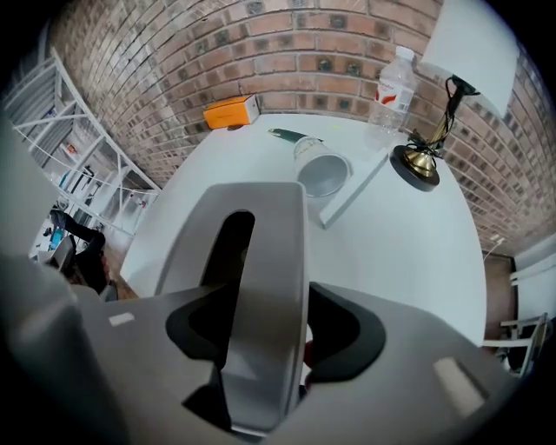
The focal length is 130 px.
The distance between the lens and the point at 265,272 is 89 millimeters.
The point at 274,234 sits 102 millimeters from the camera.
The distance from the camera to the point at 355,233 comes out to 168 millimeters.
Depth comparison of the point at 351,138 and the point at 312,184: the farther is the point at 351,138.
From the viewpoint of this photo, the point at 374,117 is 194 millimeters away.
The point at 182,115 has a depth from the camera of 426 millimeters.
Between the point at 182,115 and the point at 355,233, the distance is 770 millimeters.
